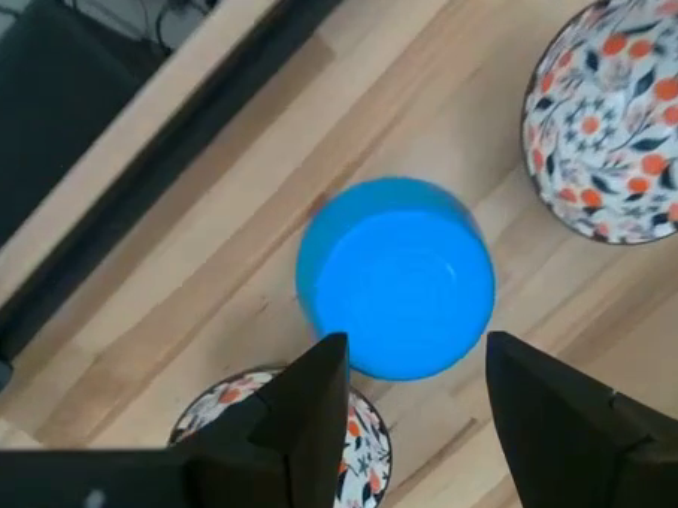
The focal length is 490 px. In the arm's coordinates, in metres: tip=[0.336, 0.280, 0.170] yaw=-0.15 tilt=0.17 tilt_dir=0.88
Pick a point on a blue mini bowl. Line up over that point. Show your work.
Blue mini bowl: pixel (395, 266)
Where the gripper would land: (374, 259)
Offset right in the picture: about 0.010 m
Offset up in the picture: about -0.005 m
Picture right, in the arm's axes = (cos(yaw), sin(yaw)) = (cos(-0.15), sin(-0.15)) = (0.989, -0.149)
Picture up, in the arm's axes = (-sin(yaw), cos(yaw)) = (0.149, 0.989)
Move = offset right * picture right + offset up * picture up = 0.010 * (0.989, -0.149) + (-0.005) * (0.149, 0.989) = (0.009, -0.006) m
New position = tip + move = (0.336, 0.280) + (0.009, -0.006) = (0.345, 0.274) m
Length of the move = sqrt(0.009^2 + (-0.006)^2) = 0.011 m
Lined up to begin with (within 0.02 m)? 0.011 < 0.02, so yes
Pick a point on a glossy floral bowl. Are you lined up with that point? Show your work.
Glossy floral bowl: pixel (644, 96)
Where the gripper would land: (374, 259)
Offset right in the picture: about 0.145 m
Offset up in the picture: about 0.082 m
Picture right, in the arm's axes = (cos(yaw), sin(yaw)) = (cos(-0.15), sin(-0.15)) = (0.989, -0.149)
Picture up, in the arm's axes = (-sin(yaw), cos(yaw)) = (0.149, 0.989)
Move = offset right * picture right + offset up * picture up = 0.145 * (0.989, -0.149) + 0.082 * (0.149, 0.989) = (0.156, 0.059) m
New position = tip + move = (0.336, 0.280) + (0.156, 0.059) = (0.492, 0.339) m
Length of the move = sqrt(0.156^2 + 0.059^2) = 0.167 m
Lined up (within 0.02 m)? 0.167 >= 0.02, so no
